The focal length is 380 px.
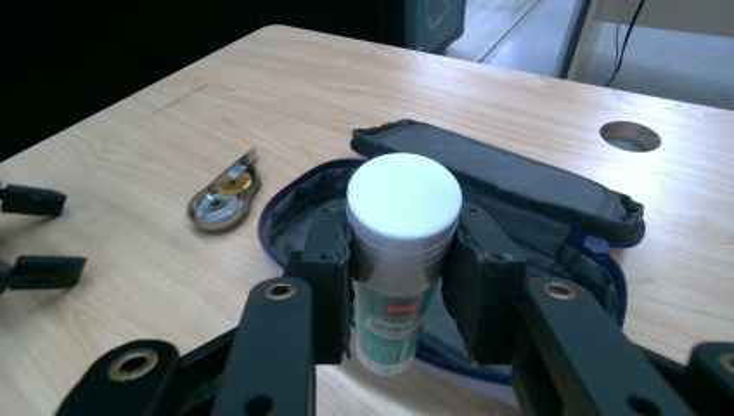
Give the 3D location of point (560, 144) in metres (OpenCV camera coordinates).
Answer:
(0.183, -0.059, 0.354)

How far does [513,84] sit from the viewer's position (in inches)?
17.37

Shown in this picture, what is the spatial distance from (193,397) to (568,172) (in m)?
0.306

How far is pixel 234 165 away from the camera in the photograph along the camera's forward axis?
356 mm

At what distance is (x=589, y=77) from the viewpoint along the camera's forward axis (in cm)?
159.2

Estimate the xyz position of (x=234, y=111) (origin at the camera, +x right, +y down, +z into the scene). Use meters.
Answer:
(-0.158, -0.115, 0.453)

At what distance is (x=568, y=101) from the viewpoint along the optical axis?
1.330 feet

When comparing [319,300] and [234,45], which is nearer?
[319,300]

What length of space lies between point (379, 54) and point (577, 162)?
31.1 cm

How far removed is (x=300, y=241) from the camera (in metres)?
0.273

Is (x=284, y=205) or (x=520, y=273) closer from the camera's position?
(x=520, y=273)

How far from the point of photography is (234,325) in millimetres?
251

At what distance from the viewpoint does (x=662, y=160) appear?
1.073 ft

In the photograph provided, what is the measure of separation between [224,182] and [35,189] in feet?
0.534

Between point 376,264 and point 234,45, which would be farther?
point 234,45

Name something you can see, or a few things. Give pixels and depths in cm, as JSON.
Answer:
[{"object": "small plastic glue stick", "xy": [402, 252], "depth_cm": 8.2}]

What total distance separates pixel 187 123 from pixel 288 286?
0.435 meters

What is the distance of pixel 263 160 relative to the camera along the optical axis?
378 mm
